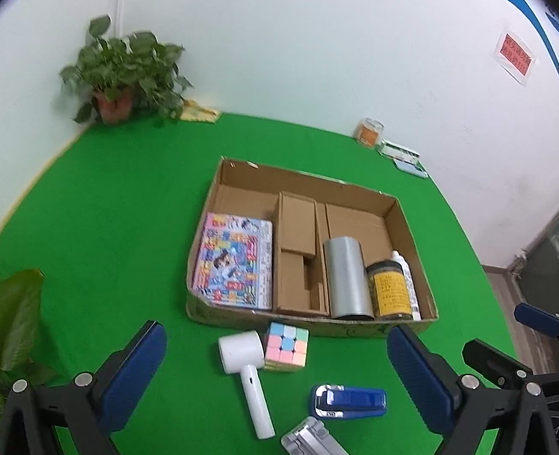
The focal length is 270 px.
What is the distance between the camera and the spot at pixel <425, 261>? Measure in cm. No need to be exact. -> 58 centimetres
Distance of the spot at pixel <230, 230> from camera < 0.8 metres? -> Yes
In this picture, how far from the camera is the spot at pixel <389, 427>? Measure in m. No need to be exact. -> 0.30 metres
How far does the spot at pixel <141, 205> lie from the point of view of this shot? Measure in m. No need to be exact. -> 0.49 metres
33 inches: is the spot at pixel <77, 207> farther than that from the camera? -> No
